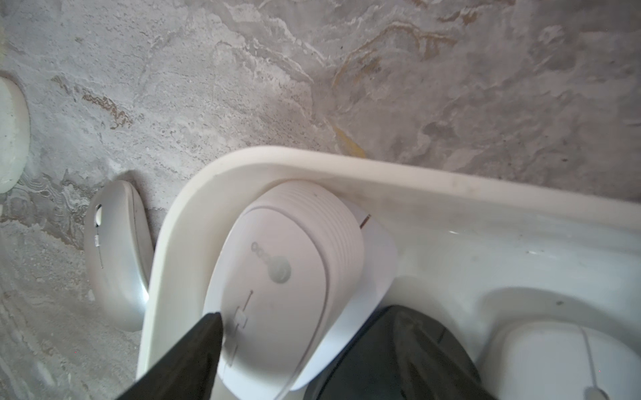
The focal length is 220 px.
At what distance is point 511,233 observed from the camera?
0.109 m

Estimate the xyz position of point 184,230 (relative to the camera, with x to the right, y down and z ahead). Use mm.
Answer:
(-53, 13, 97)

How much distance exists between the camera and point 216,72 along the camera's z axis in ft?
0.546

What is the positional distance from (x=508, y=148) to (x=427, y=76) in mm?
53

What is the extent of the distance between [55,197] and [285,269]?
11.40 inches

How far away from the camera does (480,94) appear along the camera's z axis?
0.114 meters

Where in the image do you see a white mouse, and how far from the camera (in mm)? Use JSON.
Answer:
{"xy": [283, 277], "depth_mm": 85}

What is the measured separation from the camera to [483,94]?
0.114 meters

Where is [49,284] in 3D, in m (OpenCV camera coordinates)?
(-0.269, 0.086, 0.234)

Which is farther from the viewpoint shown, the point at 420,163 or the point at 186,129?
the point at 186,129

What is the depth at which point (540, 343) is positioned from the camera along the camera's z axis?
8.9 cm

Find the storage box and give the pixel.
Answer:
[346, 162]

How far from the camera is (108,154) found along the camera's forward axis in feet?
0.668

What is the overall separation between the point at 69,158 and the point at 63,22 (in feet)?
0.421

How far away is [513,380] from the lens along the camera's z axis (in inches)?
3.47

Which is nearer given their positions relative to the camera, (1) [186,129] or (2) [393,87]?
(2) [393,87]

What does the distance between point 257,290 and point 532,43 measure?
6.53 inches

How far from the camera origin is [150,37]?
18.7cm

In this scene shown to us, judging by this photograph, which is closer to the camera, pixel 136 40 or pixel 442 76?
pixel 442 76
